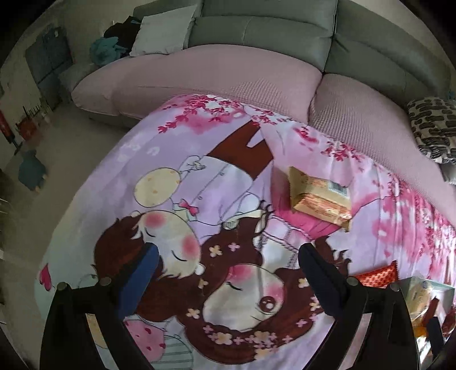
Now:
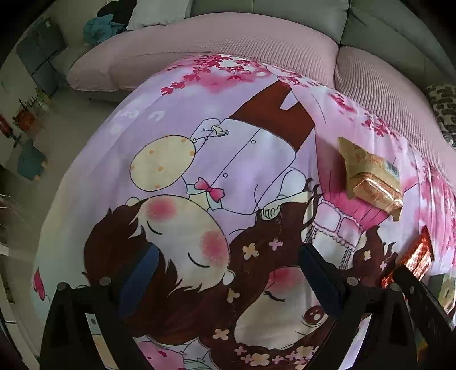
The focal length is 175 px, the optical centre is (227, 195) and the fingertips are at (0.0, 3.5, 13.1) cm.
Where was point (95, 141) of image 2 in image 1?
[104, 166]
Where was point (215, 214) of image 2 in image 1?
[192, 224]
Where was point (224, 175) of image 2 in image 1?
[199, 197]
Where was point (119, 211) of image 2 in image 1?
[125, 220]
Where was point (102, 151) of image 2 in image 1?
[110, 174]
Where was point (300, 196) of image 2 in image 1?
[254, 213]
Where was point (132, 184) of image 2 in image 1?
[135, 202]
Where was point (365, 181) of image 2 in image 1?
[306, 200]
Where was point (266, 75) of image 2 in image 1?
[241, 115]
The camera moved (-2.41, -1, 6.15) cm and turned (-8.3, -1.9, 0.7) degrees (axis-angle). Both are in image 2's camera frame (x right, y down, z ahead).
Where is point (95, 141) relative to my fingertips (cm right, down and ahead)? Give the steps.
Match in image 1: (104, 166)
Lens distortion: too large to triangulate
Depth by eye ≈ 17.5 cm
Right of the camera ≈ -17.5 cm
Down from the camera ≈ -7.3 cm
From the fingertips = (right, down, depth) − fingertips = (-17.5, -7.3, 17.5) − (0.0, 3.5, 13.1) = (-17.5, -10.8, 4.4) cm
If I closed now, would that point be between the fingertips? no
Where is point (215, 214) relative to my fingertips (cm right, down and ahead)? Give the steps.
Match in image 1: (192, 224)
Lens distortion: too large to triangulate
Depth by eye ≈ 13.7 cm
Right of the camera = (x − centre x) × depth / focal length = (215 − 227) × 13.7 / 175 = -0.9 cm
Down from the camera = (y − centre y) × depth / focal length = (214 − 195) × 13.7 / 175 = 1.5 cm
From the fingertips = (right, down, depth) − fingertips = (-0.9, 1.5, 13.7) − (0.0, 3.5, 13.1) = (-0.9, -2.0, 0.6) cm
If I closed now, would that point be between the fingertips? maybe
